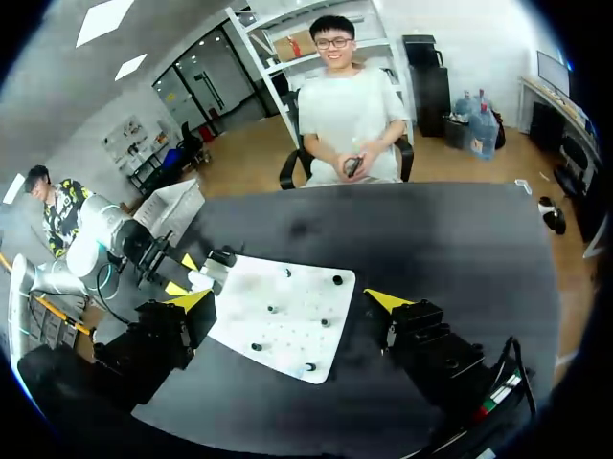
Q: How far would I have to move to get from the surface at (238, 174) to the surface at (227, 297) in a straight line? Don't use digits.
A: two hundred twenty-eight centimetres
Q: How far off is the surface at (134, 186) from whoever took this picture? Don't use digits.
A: three hundred ten centimetres
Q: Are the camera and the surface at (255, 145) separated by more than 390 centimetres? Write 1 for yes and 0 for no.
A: 0
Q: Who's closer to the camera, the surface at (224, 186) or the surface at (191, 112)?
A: the surface at (224, 186)
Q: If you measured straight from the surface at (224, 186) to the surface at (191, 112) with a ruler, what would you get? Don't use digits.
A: three hundred seven centimetres
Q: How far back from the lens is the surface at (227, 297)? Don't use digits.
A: thirty-two centimetres
